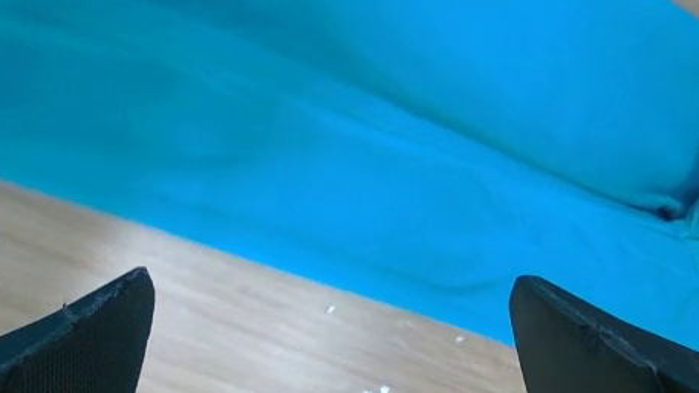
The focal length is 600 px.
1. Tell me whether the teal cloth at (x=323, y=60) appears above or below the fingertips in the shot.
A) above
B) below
A
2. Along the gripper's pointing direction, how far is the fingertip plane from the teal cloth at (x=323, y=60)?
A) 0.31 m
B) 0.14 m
B
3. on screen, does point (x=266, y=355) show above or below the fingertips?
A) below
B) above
A
